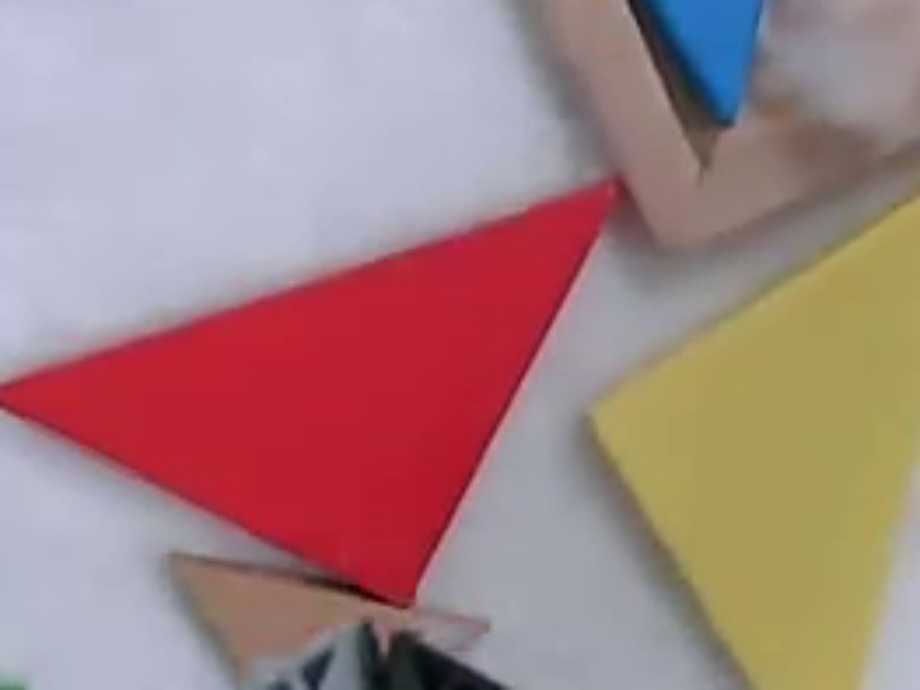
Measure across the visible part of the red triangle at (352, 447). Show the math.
Actual size ~ 4.9 cm
Edges: (299, 284), (403, 600)
Size in the image = sqrt((403 - 299)**2 + (600 - 284)**2) = 333 px
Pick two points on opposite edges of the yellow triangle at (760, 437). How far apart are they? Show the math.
Actual size ~ 4.8 cm
Edges: (603, 397), (915, 477)
Size in the image = sqrt((915 - 603)**2 + (477 - 397)**2) = 322 px
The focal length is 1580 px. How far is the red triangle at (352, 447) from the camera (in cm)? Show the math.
Depth = focal length * actual size / size in the image = 1580 * 4.9 / 333 = 23.2 cm
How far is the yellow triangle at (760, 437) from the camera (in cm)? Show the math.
Depth = focal length * actual size / size in the image = 1580 * 4.8 / 322 = 23.6 cm
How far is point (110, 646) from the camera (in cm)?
24.2
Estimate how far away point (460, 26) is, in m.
0.232
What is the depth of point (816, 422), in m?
0.233
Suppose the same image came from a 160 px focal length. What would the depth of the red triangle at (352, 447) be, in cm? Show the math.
Depth = focal length * actual size / size in the image = 160 * 4.9 / 333 = 2.4 cm
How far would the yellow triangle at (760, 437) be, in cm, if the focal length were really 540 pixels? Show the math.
Depth = focal length * actual size / size in the image = 540 * 4.8 / 322 = 8.0 cm
